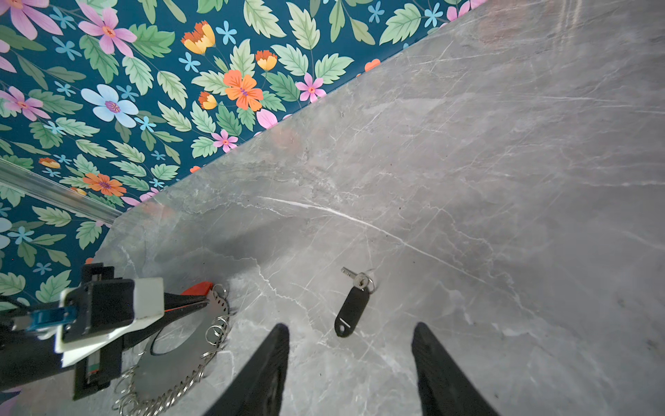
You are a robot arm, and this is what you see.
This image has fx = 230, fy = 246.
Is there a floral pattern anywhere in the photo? Yes, there is a colourful floral pattern on a dark teal background.
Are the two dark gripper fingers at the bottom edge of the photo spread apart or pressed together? Spread apart
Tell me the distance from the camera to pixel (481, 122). About 26.5 centimeters.
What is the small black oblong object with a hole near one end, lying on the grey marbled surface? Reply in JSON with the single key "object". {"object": "key tag"}
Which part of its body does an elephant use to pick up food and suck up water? An elephant uses its trunk.
